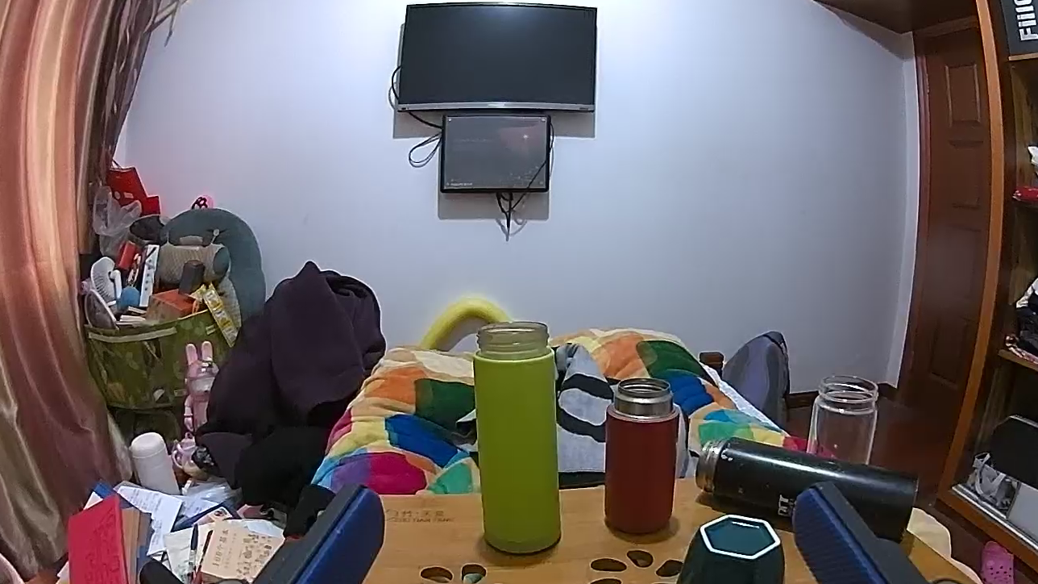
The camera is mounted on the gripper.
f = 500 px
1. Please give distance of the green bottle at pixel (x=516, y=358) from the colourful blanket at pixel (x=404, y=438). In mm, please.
~527 millimeters
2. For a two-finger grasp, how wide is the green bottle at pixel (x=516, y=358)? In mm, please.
~59 millimeters
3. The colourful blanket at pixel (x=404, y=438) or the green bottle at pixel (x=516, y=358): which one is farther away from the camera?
the colourful blanket
